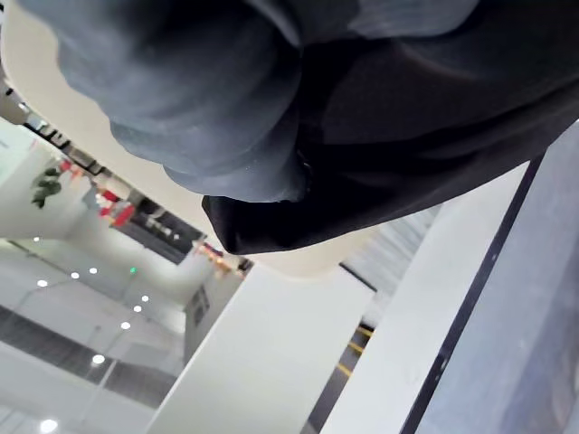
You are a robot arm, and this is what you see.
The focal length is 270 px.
### From this vantage point, how far off is the spot at pixel (142, 54), in centimetres?
~4.4 cm

### Work out how far the spot at pixel (498, 151) is from the spot at pixel (142, 54). Measure in centimetres.
~11.3 cm

### Tell me how far into the scene the spot at pixel (265, 54) sits, measured from the camera. Measure in centimetres.
~5.1 cm

### I need to know which of the spot at pixel (290, 121) and the spot at pixel (414, 189) is farther from the camera.
the spot at pixel (414, 189)

### Estimate how far from the lens the spot at pixel (532, 148) is. Measure in centimetres.
~10.0 cm

### How far is the spot at pixel (414, 189) away from the spot at pixel (265, 54), in centimetres?
~7.2 cm

### What's the depth of the spot at pixel (498, 151) in this frame, in centimetres?
~9.7 cm

